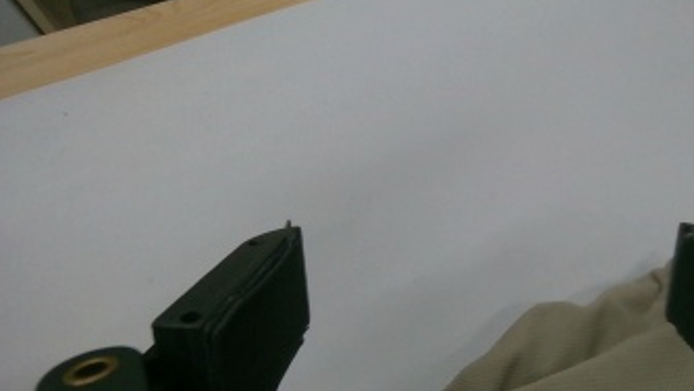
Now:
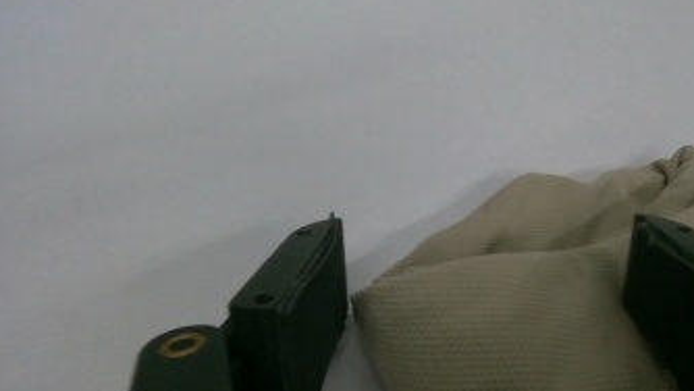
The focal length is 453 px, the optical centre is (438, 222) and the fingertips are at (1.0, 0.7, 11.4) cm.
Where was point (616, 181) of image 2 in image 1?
[613, 297]
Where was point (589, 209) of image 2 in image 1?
[594, 326]
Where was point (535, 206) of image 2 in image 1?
[546, 332]
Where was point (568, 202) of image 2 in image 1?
[575, 324]
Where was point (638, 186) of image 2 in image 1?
[635, 297]
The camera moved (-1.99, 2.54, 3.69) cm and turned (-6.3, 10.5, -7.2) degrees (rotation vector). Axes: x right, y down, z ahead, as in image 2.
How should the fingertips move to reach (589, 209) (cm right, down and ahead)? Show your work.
In image 1: (594, 326)
Lens distortion: small
Corrected for the turn = (594, 326) rotated by (6.3, -10.5, 7.2) degrees = (494, 284)
Shift in x = 494 − 589 = -95 px
Pixels from centre = 494 − 438 = 56 px
Depth = (focal length × move right − pixels from centre × move ahead) / shift = (453 × (-1.99) − 56 × 3.69) / (-95) = (-901.47 − 206.64) / (-95) = -1108.11 / (-95) = 11.7 cm
Right of the camera = (x − centre x) × depth / focal length = (589 − 438) × 11.7 / 453 = 3.9 cm
Down from the camera = (y − centre y) × depth / focal length = (209 − 222) × 11.7 / 453 = -0.3 cm
From the fingertips = (right, down, depth) − fingertips = (3.9, -0.3, 11.7) − (1.0, 0.7, 11.4) = (2.9, -1.0, 0.3) cm
Between the fingers? maybe
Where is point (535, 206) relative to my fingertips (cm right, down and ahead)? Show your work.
In image 1: (546, 332)
Lens distortion: small
Corrected for the turn = (546, 332) rotated by (6.3, -10.5, 7.2) degrees = (449, 285)
Shift in x = 449 − 535 = -86 px
Pixels from centre = 449 − 438 = 11 px
Depth = (focal length × move right − pixels from centre × move ahead) / shift = (453 × (-1.99) − 11 × 3.69) / (-86) = (-901.47 − 40.59) / (-86) = -942.06 / (-86) = 11.0 cm
Right of the camera = (x − centre x) × depth / focal length = (535 − 438) × 11.0 / 453 = 2.4 cm
Down from the camera = (y − centre y) × depth / focal length = (206 − 222) × 11.0 / 453 = -0.4 cm
From the fingertips = (right, down, depth) − fingertips = (2.4, -0.4, 11.0) − (1.0, 0.7, 11.4) = (1.4, -1.1, -0.4) cm
Between the fingers? maybe
